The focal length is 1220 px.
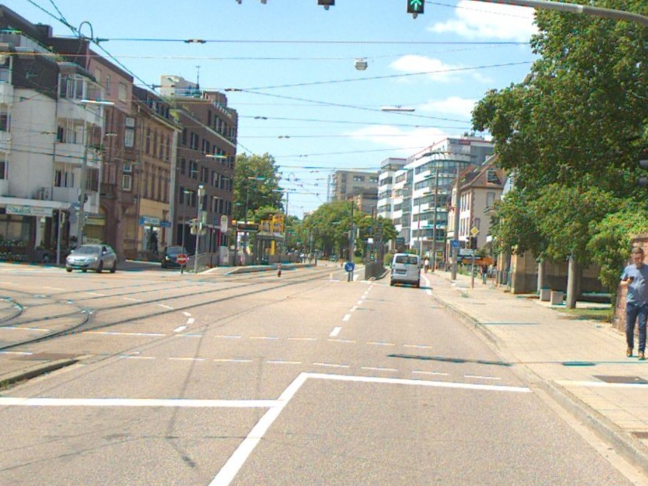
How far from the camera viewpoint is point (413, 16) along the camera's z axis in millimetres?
19058

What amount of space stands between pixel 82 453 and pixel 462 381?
706 cm

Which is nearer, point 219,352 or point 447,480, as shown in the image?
point 447,480

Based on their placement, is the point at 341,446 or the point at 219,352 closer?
the point at 341,446

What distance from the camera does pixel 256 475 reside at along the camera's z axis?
27.1 ft

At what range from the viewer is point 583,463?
9.03 metres

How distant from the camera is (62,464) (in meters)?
8.66

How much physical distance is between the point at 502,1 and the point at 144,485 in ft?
42.6

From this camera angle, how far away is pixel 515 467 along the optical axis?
8815 mm

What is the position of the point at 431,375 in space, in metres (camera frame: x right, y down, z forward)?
(1.41, 1.64, 15.84)

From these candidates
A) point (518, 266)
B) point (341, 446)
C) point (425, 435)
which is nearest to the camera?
point (341, 446)

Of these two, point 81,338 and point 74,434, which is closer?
point 74,434

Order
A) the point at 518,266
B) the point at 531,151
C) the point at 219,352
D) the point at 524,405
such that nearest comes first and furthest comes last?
1. the point at 524,405
2. the point at 219,352
3. the point at 531,151
4. the point at 518,266

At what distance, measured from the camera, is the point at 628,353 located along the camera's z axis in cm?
2005

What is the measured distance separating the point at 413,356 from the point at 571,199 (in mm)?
26197

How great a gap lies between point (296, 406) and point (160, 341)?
8.06m

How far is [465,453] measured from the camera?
370 inches

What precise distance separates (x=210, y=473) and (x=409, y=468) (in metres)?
1.42

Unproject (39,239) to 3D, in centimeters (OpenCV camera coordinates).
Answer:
(-1786, -20, 7933)

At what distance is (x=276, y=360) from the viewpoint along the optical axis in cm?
1655

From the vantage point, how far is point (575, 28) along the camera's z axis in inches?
1102

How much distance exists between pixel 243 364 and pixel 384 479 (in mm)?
7637

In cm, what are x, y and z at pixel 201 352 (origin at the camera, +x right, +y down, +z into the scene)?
(-173, 149, 1766)
